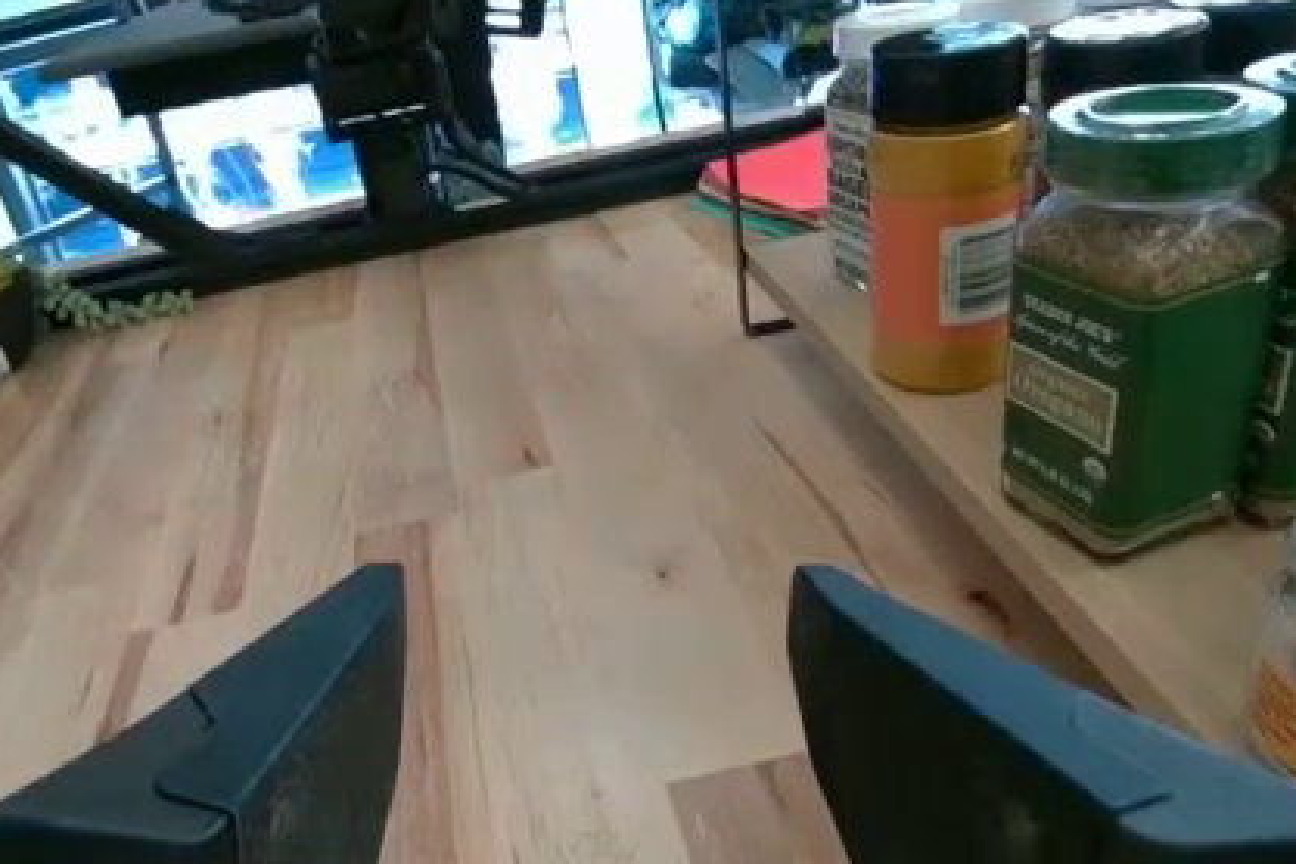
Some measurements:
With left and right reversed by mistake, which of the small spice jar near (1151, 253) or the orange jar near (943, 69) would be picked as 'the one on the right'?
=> The orange jar.
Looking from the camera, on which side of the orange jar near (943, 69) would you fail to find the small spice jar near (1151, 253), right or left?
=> Left.
